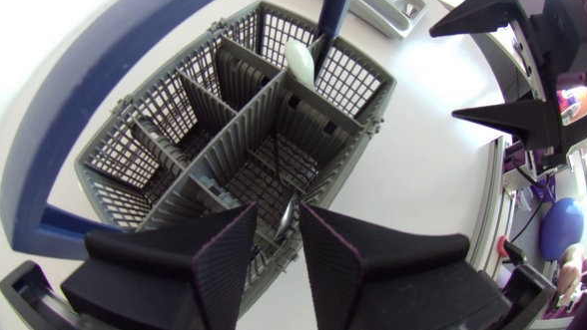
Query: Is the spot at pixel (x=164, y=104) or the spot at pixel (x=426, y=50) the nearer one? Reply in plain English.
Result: It looks like the spot at pixel (x=164, y=104) is nearer.
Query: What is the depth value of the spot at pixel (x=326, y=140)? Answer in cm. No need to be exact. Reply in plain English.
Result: Roughly 20 cm.
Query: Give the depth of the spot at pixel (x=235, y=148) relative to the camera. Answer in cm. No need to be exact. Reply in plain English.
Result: I'd say 18 cm.
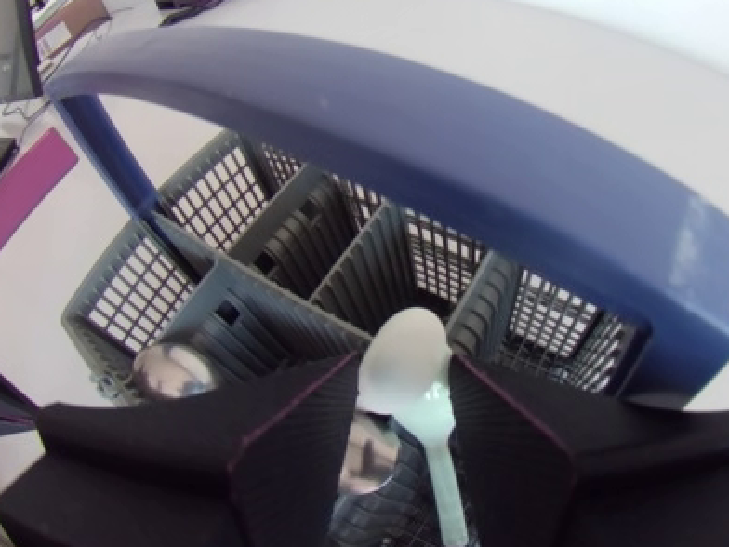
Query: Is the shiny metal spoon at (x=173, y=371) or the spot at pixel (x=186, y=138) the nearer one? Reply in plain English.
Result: It looks like the shiny metal spoon at (x=173, y=371) is nearer.
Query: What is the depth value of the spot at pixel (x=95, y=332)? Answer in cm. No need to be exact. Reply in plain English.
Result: Roughly 19 cm.
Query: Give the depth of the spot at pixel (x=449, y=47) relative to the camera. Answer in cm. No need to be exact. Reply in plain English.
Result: I'd say 44 cm.
